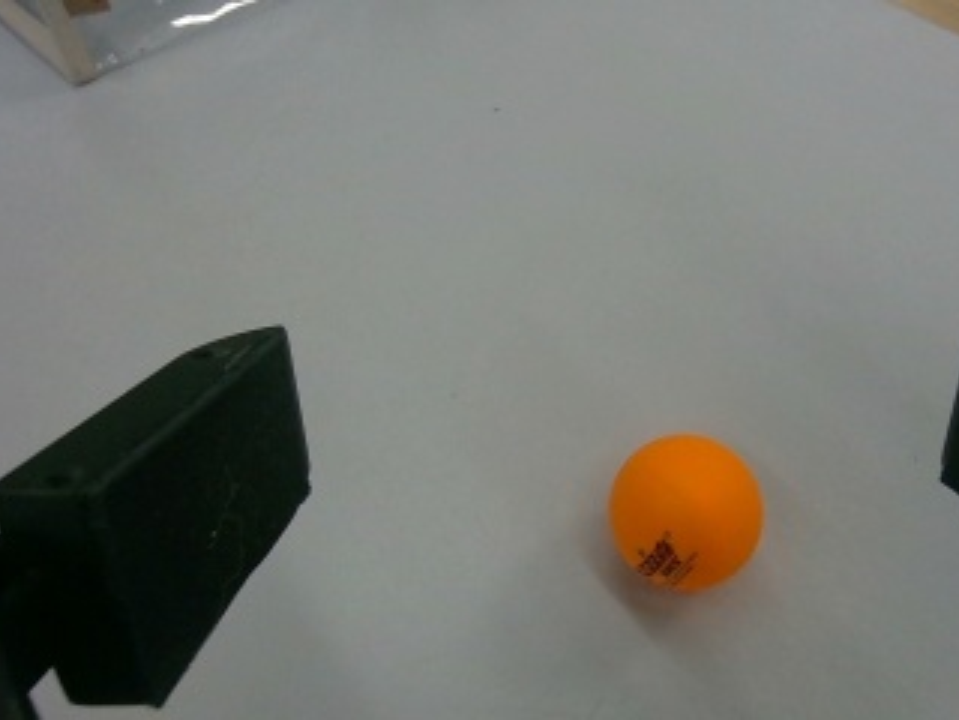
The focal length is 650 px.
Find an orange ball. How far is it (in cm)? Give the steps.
Position in the image: (687, 505)
Endpoints: (609, 513), (762, 513)
Size in pixels = 762 - 609 = 153 px
Physical size ≈ 3.8 cm
Depth = focal length * physical size / size in pixels = 650 * 3.8 / 153 = 16.1 cm
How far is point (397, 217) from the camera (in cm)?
25.8
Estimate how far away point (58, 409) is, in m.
0.212
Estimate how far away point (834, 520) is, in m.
0.189
